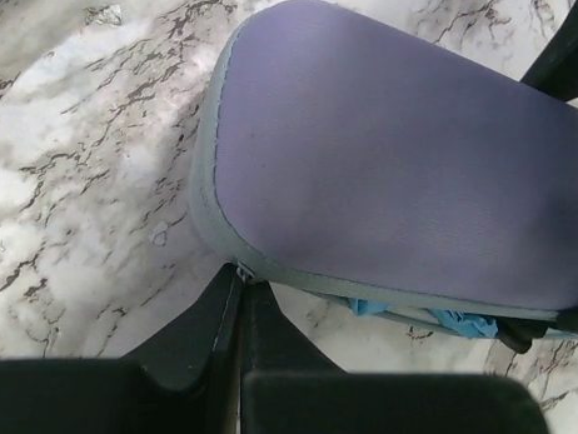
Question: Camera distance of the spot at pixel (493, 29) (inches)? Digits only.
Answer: 8.5

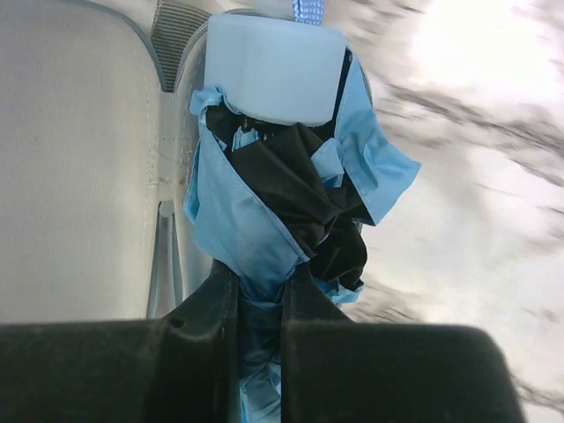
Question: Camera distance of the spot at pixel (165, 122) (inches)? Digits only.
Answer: 5.8

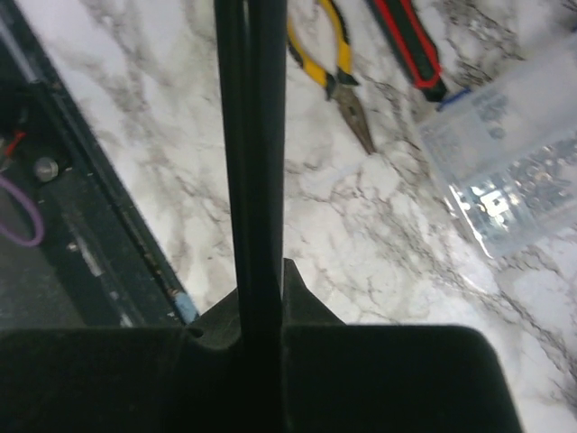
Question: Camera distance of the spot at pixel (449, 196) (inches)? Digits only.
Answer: 12.4

